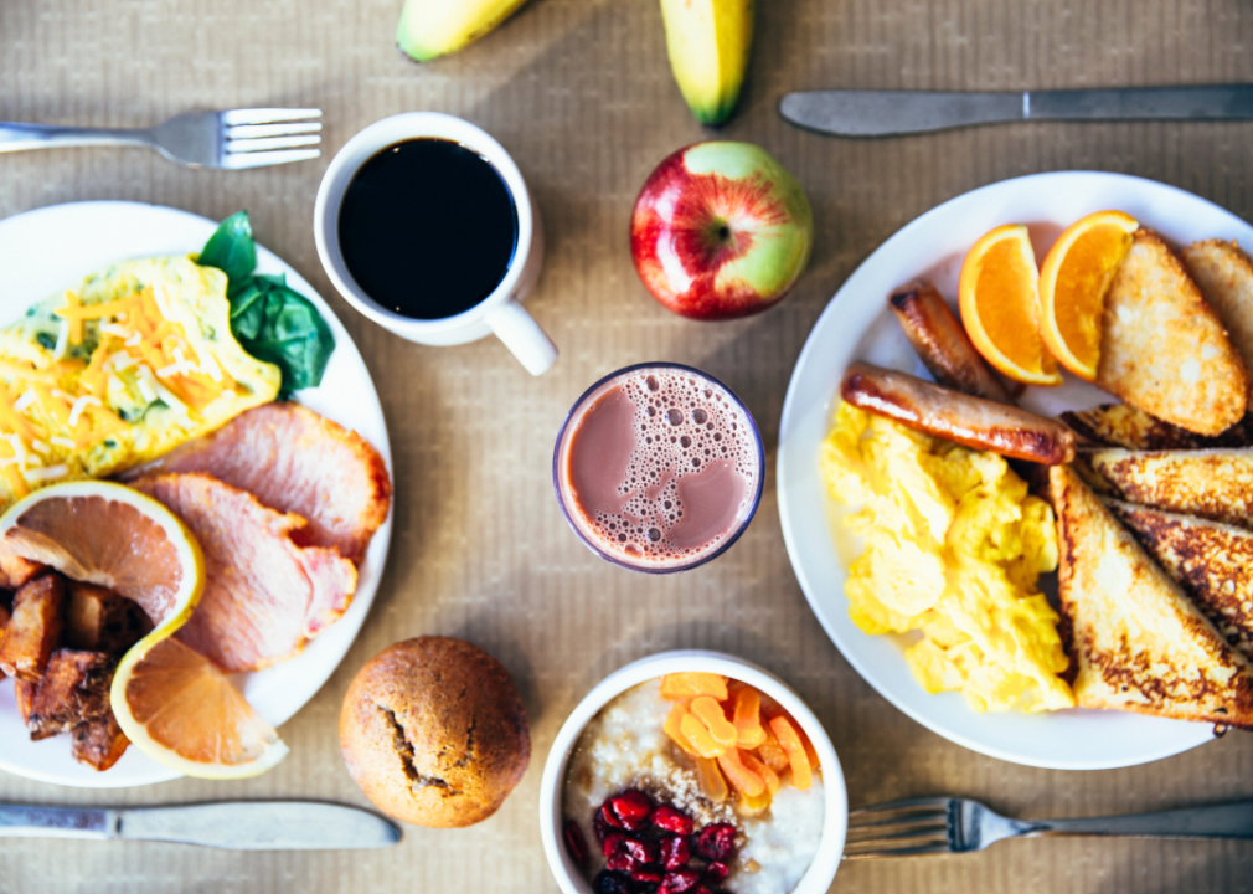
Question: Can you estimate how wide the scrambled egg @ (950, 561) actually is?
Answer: 10 centimeters

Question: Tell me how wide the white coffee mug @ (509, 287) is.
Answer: 9 centimeters

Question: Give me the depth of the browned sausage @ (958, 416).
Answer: 42 centimeters

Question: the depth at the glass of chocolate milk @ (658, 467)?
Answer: 42 centimeters

